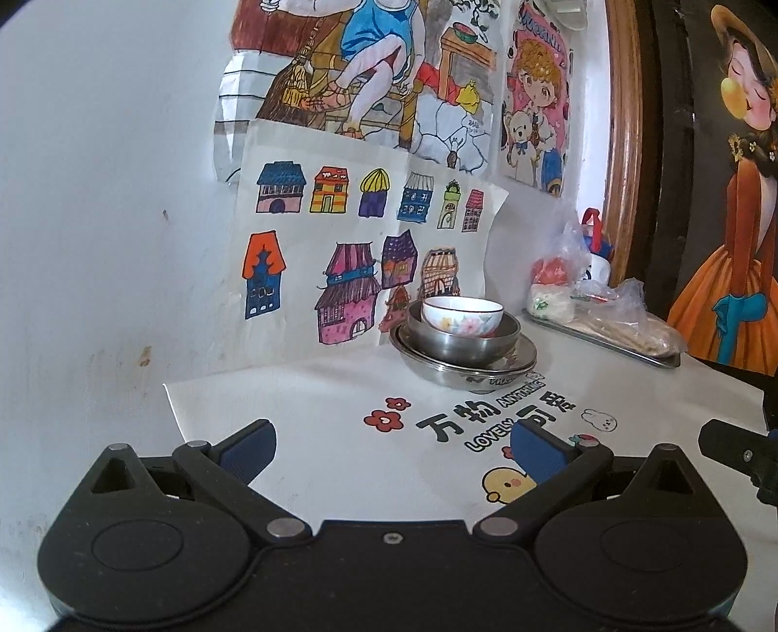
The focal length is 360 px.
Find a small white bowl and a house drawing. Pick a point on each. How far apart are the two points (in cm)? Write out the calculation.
Small white bowl: pixel (452, 314), depth ≈ 35.4 cm
House drawing: pixel (346, 301), depth ≈ 39.2 cm
Offset across the image ≈ 10.9 cm
Depth offset = 39.2 − 35.4 = 3.8 cm
Straight-line distance = √(offset across the image² + depth offset²) = √(10.9² + 3.8²) = 11.5 cm
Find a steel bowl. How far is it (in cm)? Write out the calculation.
Location: (441, 345)
Edges: (408, 329), (515, 343)
Size in pixels = √((515 − 408)² + (343 − 329)²) = 108 px
Real size ≈ 11.2 cm
Depth = focal length × real size / size in pixels = 360 × 11.2 / 108 = 37.3 cm
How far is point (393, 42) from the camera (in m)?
0.30
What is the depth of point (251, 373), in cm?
33.1
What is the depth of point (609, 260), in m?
0.64
